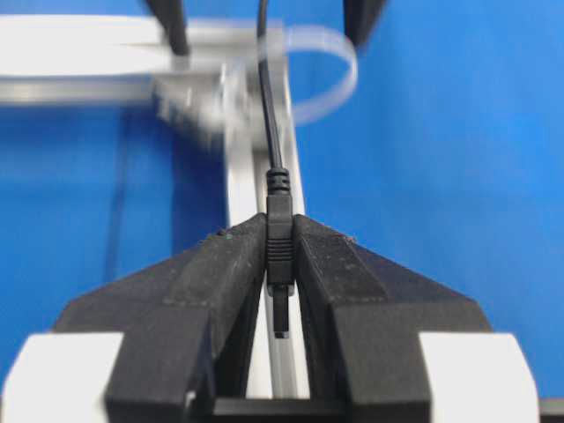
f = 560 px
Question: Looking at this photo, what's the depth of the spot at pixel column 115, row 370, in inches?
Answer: 2.5 in

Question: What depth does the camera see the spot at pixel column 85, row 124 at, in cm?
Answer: 25.9 cm

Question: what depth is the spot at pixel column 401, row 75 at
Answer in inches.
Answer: 11.7 in

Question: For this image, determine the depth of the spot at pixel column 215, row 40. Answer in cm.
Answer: 25.6 cm

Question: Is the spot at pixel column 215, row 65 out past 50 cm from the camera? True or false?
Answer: false

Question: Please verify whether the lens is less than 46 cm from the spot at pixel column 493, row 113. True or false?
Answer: true

